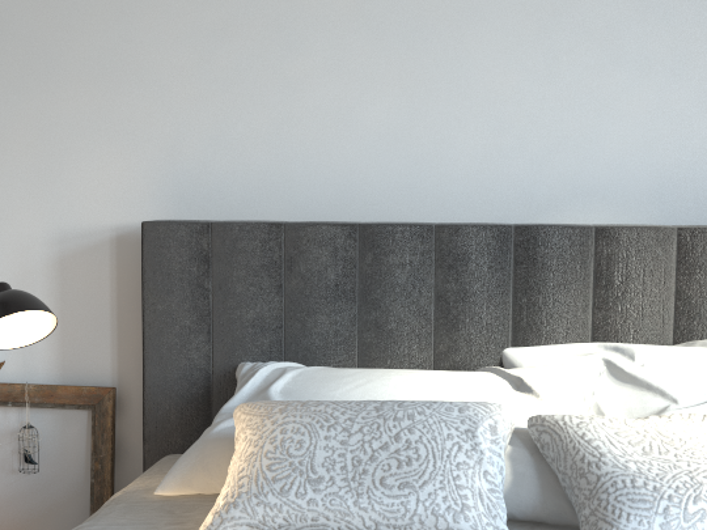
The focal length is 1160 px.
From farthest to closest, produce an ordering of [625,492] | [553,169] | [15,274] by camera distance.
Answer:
[15,274] > [553,169] > [625,492]

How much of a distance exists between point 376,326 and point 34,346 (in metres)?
0.90

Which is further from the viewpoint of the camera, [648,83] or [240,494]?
[648,83]

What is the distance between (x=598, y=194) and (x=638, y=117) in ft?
0.62

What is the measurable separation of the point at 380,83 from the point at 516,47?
0.32m

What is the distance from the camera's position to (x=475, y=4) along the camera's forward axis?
105 inches

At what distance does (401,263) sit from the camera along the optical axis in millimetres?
2572

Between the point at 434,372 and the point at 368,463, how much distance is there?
1.67 ft

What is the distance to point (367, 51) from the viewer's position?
8.91 ft

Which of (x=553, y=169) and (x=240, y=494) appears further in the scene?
(x=553, y=169)

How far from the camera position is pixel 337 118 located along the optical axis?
8.97 ft

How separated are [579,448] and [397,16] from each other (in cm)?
117

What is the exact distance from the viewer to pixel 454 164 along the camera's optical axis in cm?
271

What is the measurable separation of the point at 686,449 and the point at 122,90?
1559 millimetres

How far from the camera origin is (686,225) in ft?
8.39

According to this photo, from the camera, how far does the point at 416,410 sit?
6.72 feet

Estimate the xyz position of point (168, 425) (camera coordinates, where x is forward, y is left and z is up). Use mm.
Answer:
(2667, 430, -374)

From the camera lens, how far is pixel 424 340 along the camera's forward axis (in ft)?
8.47

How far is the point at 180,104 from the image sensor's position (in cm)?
278

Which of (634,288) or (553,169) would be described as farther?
(553,169)

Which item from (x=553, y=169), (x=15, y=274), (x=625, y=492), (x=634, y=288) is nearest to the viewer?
(x=625, y=492)

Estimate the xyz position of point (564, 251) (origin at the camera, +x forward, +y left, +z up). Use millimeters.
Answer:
(2528, -451, 27)

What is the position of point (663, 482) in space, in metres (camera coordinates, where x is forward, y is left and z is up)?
(1.90, -0.50, -0.35)
